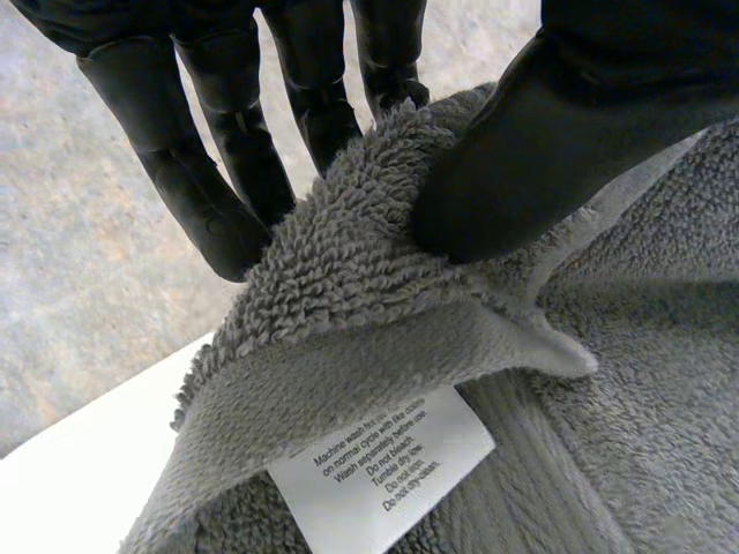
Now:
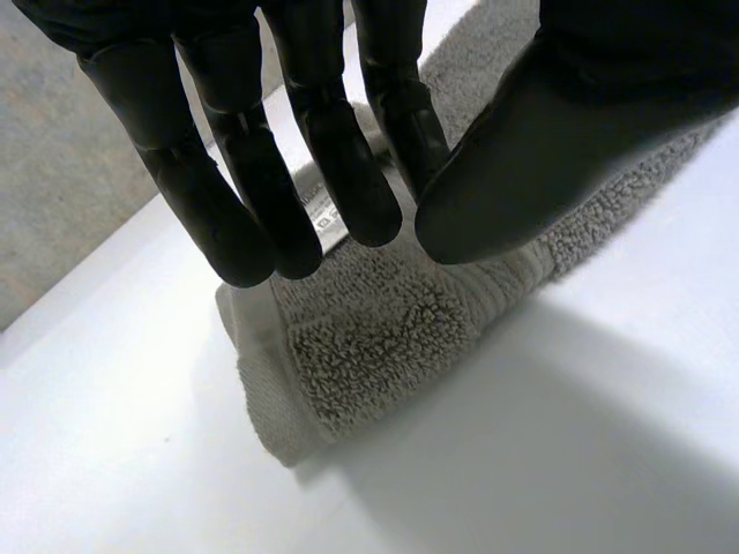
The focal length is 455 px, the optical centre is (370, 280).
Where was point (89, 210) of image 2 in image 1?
[136, 341]
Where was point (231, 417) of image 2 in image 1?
out of view
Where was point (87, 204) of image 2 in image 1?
[135, 336]
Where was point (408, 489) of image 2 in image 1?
out of view
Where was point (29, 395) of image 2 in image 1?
out of view
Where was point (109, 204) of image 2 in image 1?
[156, 339]
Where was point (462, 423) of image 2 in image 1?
out of view
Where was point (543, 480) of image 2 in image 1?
out of view
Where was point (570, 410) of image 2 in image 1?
out of view
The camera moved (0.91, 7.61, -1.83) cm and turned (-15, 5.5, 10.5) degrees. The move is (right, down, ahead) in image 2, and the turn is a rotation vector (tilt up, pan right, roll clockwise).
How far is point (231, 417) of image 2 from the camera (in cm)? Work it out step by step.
In image 1: out of view, so can't triangulate
Depth ≈ 20.5 cm
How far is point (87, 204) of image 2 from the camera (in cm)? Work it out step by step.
In image 1: (135, 336)
Lens distortion: small
Corrected for the turn = (135, 336) rotated by (15, -5.5, -10.5) degrees = (84, 265)
Disparity in y = 265 - 204 = 61 px
Pixels from centre = 265 - 280 = -15 px
Depth = (focal length × move down - pixels from centre × move ahead) / disparity = (455 × 7.61 - (-15) × (-1.83)) / 61 = (3462.55 - 27.45) / 61 = 3435.1 / 61 = 56.3 cm
